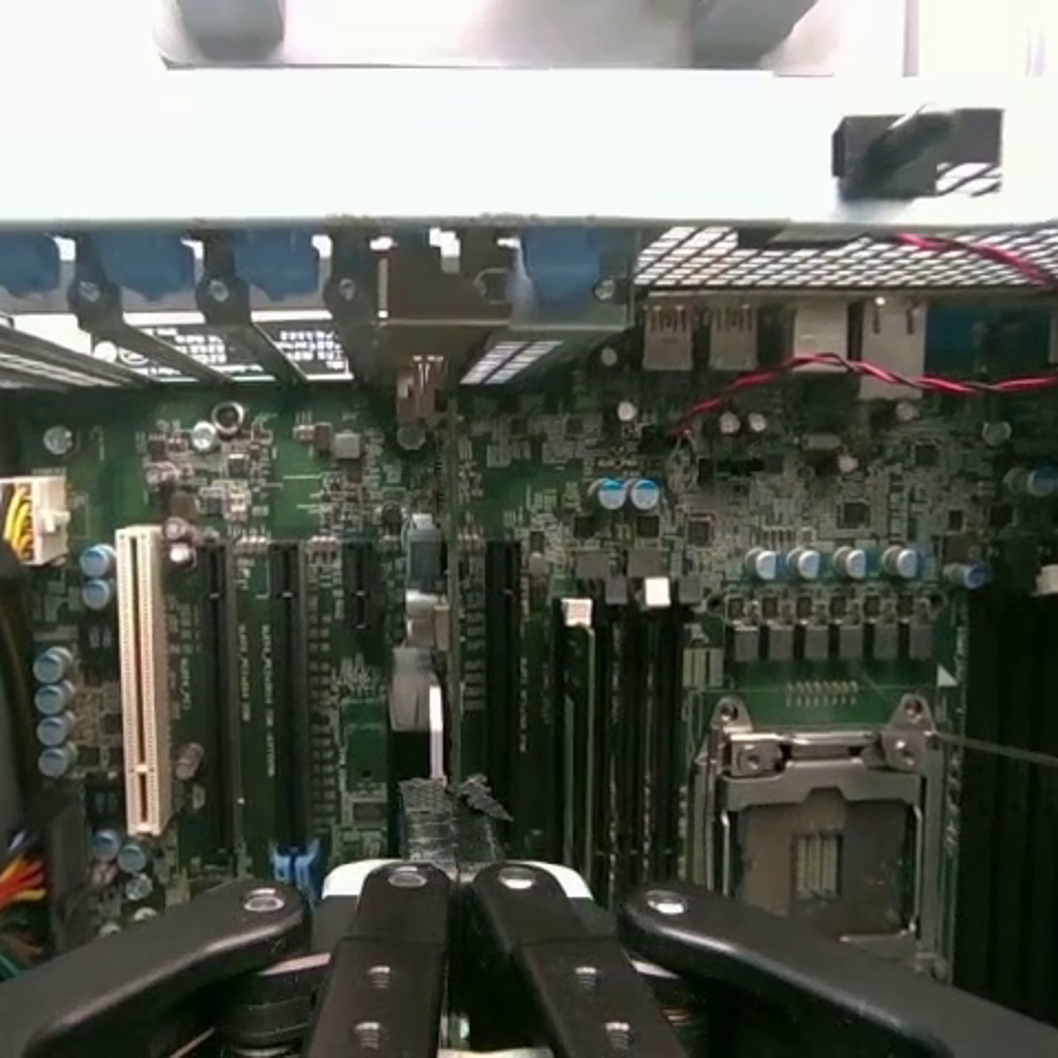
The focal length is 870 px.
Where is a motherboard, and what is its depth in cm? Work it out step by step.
Pixel: (651, 607)
Opposite edges: (36, 599), (965, 648)
Size in the image = sqrt((965 - 36)**2 + (648 - 599)**2) = 930 px
True size ~ 27.3 cm
Distance from the camera = focal length * true size / size in the image = 870 * 27.3 / 930 = 25.5 cm
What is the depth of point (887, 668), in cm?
25.6
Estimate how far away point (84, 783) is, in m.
0.251
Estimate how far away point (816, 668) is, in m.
0.255
